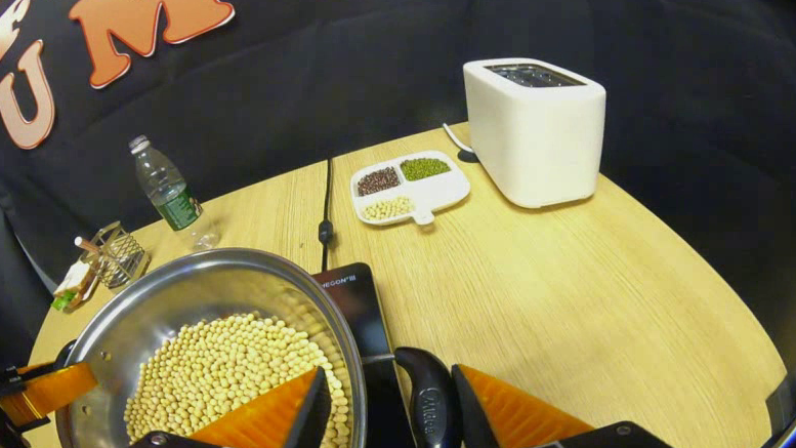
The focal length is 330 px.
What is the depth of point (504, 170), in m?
0.332
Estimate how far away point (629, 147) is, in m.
0.604
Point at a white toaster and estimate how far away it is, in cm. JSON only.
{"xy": [533, 102], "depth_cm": 24.3}
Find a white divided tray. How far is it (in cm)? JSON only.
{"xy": [437, 191], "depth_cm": 39.7}
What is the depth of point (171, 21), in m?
0.385
